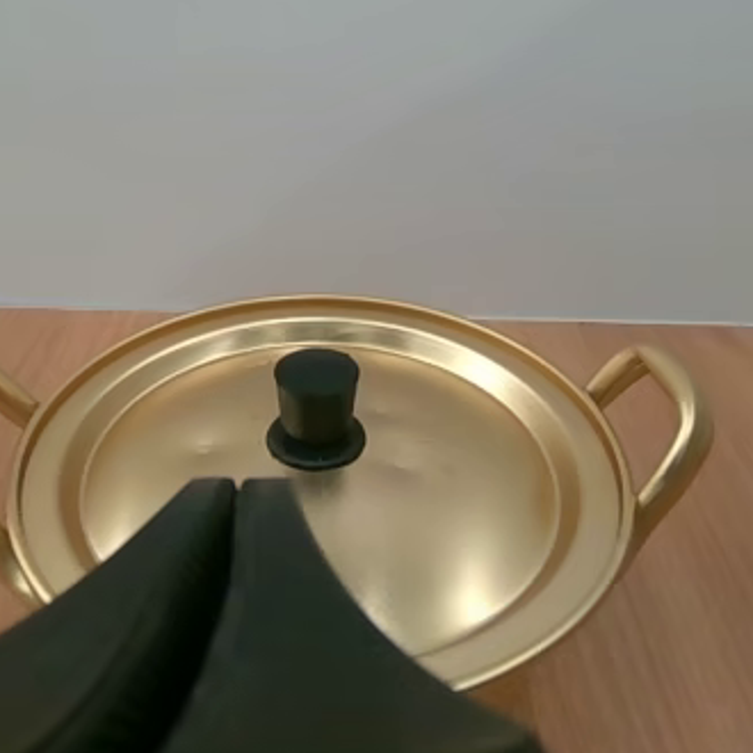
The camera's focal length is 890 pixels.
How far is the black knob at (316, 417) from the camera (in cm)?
23.5
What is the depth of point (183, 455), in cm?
25.0
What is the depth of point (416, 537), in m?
0.218
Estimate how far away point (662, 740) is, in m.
0.250
